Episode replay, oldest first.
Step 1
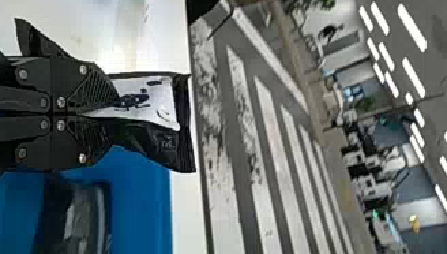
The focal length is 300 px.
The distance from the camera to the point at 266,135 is 348 centimeters.
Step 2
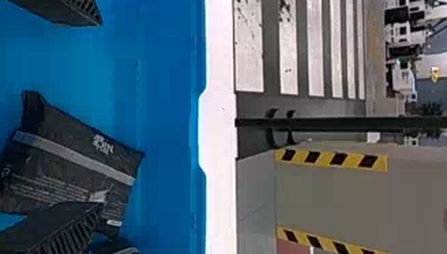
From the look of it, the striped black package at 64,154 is 25 centimeters from the camera.
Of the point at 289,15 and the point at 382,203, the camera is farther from the point at 289,15.
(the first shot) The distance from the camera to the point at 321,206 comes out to 450 centimeters.
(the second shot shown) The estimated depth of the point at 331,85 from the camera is 381 centimeters.
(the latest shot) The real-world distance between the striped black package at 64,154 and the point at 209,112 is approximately 23 centimeters.
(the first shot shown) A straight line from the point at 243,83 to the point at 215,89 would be 82 centimeters long.
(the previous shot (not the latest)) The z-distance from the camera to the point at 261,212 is 259 centimeters.
